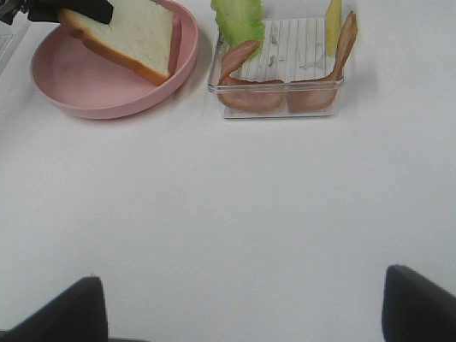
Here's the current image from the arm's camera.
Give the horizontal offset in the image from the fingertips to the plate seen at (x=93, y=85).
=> 16.1cm to the left.
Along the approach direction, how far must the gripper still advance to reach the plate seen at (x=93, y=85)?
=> 41.9cm.
